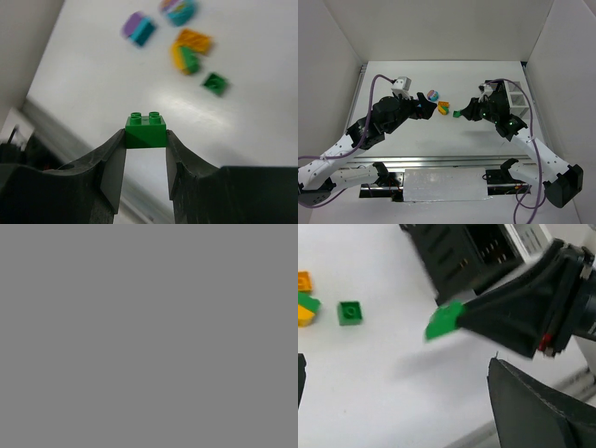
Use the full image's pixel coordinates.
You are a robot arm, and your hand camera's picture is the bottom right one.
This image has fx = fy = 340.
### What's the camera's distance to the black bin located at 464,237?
about 20.6 in

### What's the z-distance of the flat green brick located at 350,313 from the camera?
about 20.6 in

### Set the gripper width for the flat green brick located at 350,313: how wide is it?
about 1.4 in

